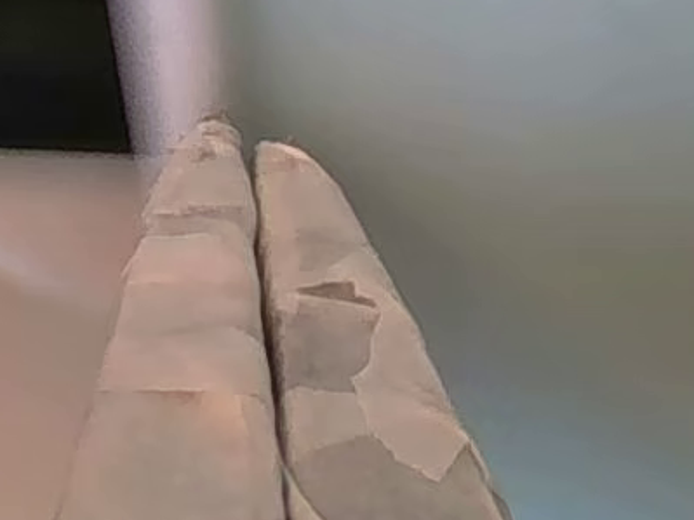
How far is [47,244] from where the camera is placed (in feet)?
1.335

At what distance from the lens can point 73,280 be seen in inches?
15.54

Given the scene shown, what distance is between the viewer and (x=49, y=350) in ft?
3.066

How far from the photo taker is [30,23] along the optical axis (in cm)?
36.0
